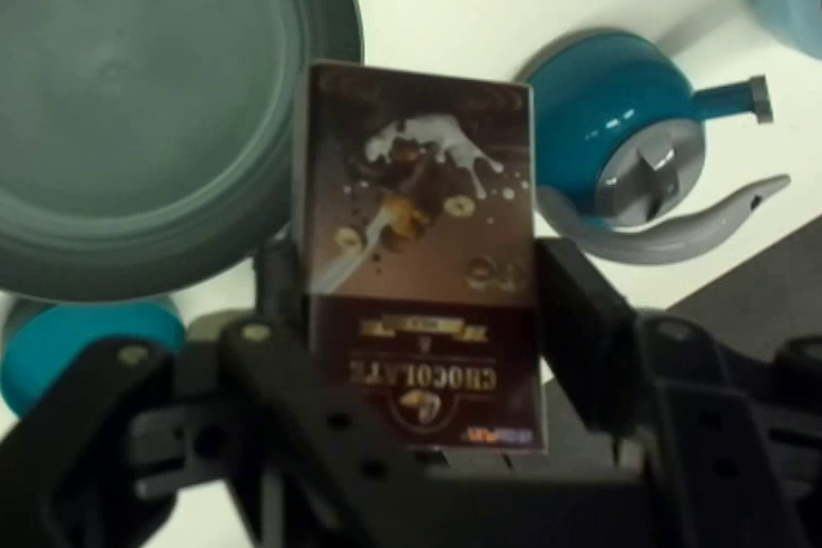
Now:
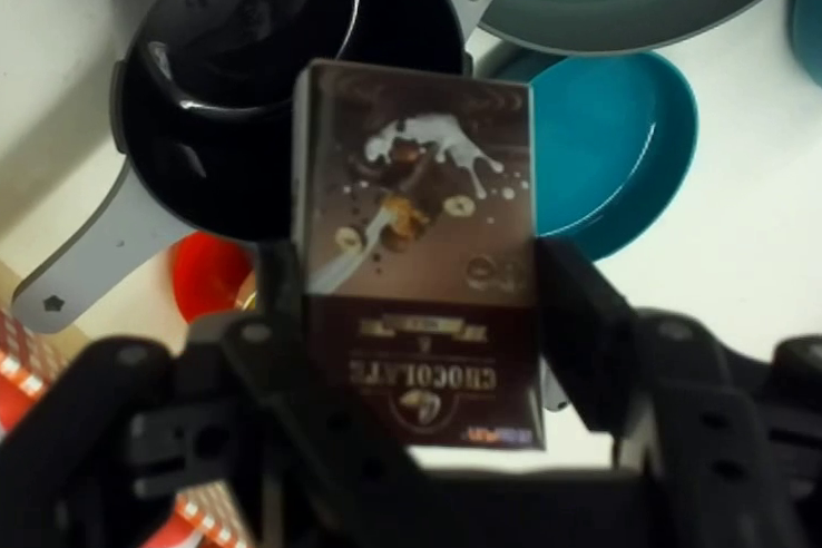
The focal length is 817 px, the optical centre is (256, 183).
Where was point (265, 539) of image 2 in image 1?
on the gripper
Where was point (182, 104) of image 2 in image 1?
out of view
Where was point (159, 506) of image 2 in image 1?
on the gripper
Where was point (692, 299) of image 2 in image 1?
hidden
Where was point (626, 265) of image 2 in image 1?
hidden
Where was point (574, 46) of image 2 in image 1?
[60, 295]
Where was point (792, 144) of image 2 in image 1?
hidden
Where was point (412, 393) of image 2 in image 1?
moved
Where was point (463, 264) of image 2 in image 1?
moved
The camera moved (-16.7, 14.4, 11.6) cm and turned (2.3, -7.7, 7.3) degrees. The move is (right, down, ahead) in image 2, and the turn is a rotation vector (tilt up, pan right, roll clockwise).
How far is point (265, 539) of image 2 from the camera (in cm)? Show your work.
Match in image 1: it moves with the camera, so can't triangulate
Depth by eye ≈ 10.9 cm
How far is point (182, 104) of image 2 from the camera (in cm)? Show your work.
Match in image 1: out of view, so can't triangulate
Depth by eye ≈ 33.9 cm
